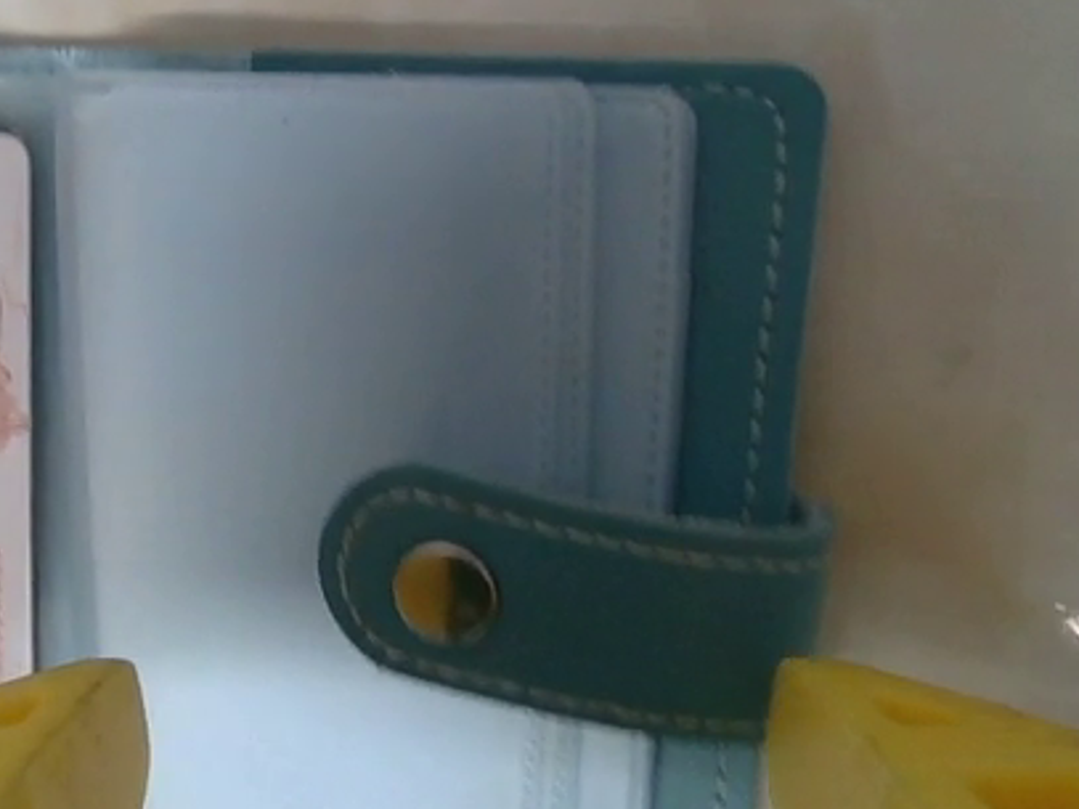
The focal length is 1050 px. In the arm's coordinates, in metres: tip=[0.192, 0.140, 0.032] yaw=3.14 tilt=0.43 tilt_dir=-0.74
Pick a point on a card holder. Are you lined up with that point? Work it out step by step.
Card holder: at (748, 335)
Where the gripper would land: (492, 654)
Gap right in the image ≈ 0.023 m
Gap up in the image ≈ 0.032 m
Image right, in the arm's axes = (cos(yaw), sin(yaw)) = (cos(3.14), sin(3.14)) = (-1.000, 0.002)
Image up, in the arm's axes = (-sin(yaw), cos(yaw)) = (-0.002, -1.000)
Move = gap right × image right + gap up × image up = 0.023 × (-1.000, 0.002) + 0.032 × (-0.002, -1.000) = (-0.023, -0.032) m
Target = tip + move = (0.192, 0.140) + (-0.023, -0.032) = (0.169, 0.108) m
Distance to move = √((-0.023)² + (-0.032)²) = 0.039 m
Lined up (within 0.02 m)? 0.039 ≥ 0.02, so no
